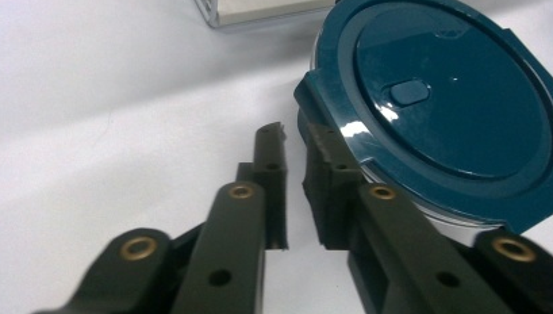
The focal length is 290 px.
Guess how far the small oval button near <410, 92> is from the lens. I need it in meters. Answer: 0.144 m
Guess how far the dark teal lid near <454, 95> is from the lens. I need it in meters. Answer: 0.151 m
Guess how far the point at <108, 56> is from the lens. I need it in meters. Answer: 0.189 m
